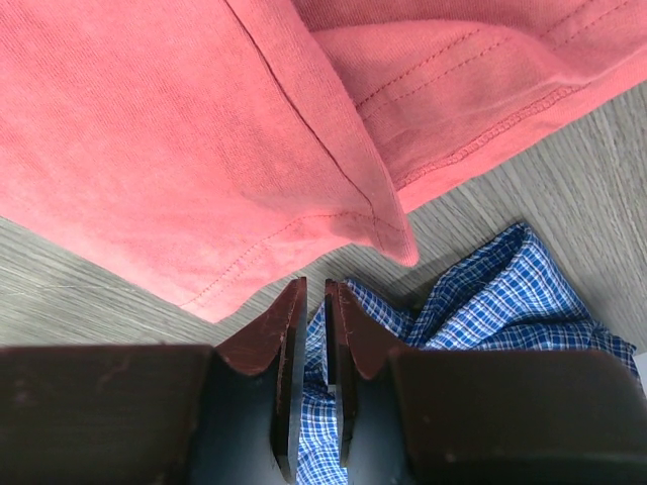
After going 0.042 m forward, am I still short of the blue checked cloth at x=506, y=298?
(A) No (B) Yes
A
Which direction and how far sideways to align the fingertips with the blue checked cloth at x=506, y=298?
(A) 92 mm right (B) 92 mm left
A
